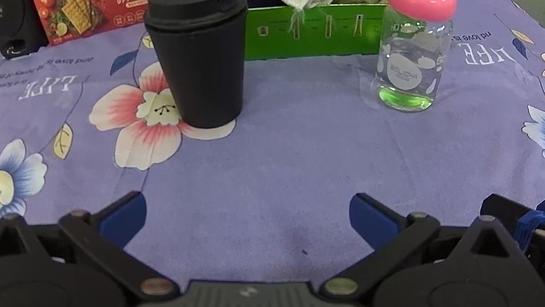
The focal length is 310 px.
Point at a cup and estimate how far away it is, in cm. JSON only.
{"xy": [199, 54], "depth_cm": 23.5}
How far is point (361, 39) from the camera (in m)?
0.352
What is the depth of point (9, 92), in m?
0.377
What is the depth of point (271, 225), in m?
0.208
